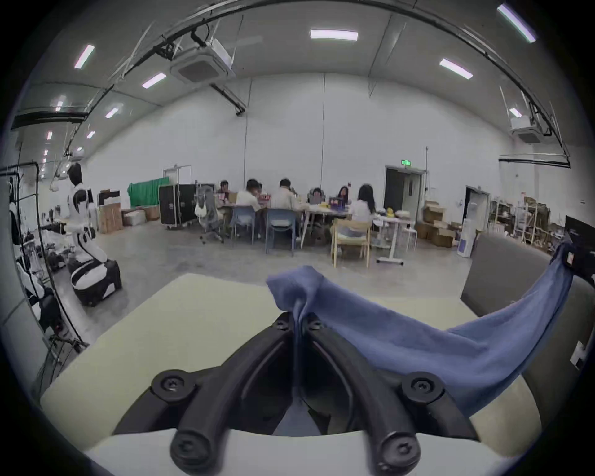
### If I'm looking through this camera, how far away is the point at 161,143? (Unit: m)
5.34 m

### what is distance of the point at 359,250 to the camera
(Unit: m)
3.31 m

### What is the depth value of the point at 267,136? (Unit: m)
5.01 m

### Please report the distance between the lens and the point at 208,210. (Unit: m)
3.07 m

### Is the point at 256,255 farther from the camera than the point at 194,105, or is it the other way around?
the point at 194,105

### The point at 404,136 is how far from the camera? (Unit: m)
4.41 m

